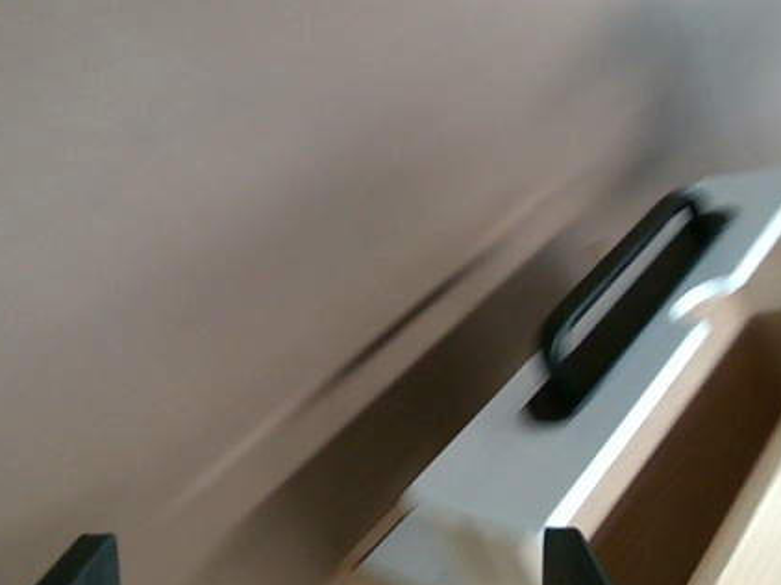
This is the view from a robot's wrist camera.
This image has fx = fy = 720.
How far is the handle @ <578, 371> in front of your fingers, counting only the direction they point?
approximately 179 mm
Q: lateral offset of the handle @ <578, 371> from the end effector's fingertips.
105 mm to the right
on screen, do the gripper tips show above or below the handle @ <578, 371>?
below
